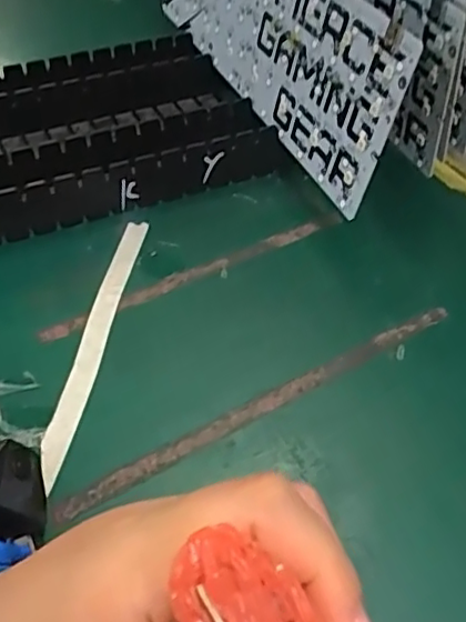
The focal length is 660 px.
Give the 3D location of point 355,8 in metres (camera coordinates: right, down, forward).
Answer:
(0.058, -0.143, 0.308)

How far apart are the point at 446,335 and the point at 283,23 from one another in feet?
0.623

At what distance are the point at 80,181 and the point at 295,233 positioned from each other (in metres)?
0.121

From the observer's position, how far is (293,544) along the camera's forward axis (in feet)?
0.502

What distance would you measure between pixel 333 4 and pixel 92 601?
284 mm

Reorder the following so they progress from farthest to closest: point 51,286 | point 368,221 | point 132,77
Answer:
point 132,77 → point 368,221 → point 51,286

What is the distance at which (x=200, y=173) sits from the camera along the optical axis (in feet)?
1.249

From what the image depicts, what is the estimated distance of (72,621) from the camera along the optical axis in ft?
0.523

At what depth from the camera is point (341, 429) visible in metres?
0.286

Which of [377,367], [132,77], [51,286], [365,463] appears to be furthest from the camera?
[132,77]

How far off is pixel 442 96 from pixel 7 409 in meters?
0.256

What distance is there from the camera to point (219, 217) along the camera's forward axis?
37.3cm

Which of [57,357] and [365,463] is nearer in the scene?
[365,463]

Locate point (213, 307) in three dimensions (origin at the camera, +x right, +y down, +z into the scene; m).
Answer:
(-0.010, -0.002, 0.334)

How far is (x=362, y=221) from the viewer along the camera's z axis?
0.373m

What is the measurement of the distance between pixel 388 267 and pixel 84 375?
0.547 feet

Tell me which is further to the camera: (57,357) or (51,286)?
(51,286)

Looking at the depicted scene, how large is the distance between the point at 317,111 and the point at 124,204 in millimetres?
118

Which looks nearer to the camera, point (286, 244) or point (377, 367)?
point (377, 367)

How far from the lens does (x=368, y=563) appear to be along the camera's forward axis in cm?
25.0

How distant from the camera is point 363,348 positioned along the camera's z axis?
12.37 inches

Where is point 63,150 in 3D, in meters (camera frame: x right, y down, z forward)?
(-0.097, -0.092, 0.374)

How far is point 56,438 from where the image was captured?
0.916ft
